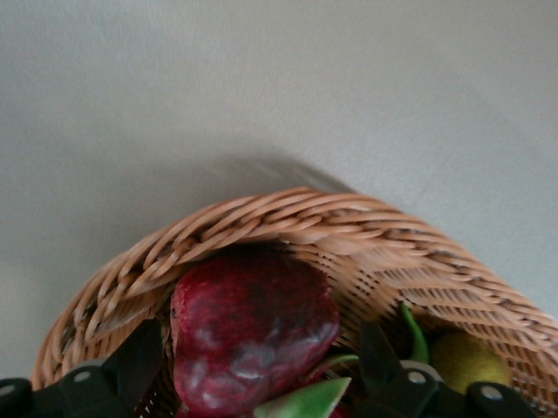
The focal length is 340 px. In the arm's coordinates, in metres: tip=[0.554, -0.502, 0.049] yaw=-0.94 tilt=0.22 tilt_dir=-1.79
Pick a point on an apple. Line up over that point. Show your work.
Apple: pixel (249, 331)
Spot straight below the gripper: (260, 340)
Gap right in the picture ≈ -0.006 m
Gap up in the picture ≈ 0.021 m
Picture right, in the arm's axes = (cos(yaw), sin(yaw)) = (cos(-0.94), sin(-0.94)) = (0.590, -0.808)
Picture up, in the arm's axes = (-sin(yaw), cos(yaw)) = (0.808, 0.590)
Move = gap right × picture right + gap up × picture up = -0.006 × (0.590, -0.808) + 0.021 × (0.808, 0.590) = (0.013, 0.017) m
Goal = tip + move = (0.554, -0.502) + (0.013, 0.017) = (0.567, -0.485) m
Length of the move = √(0.013² + 0.017²) = 0.021 m
Lined up before the move (within 0.02 m)? 0.021 ≥ 0.02, so no
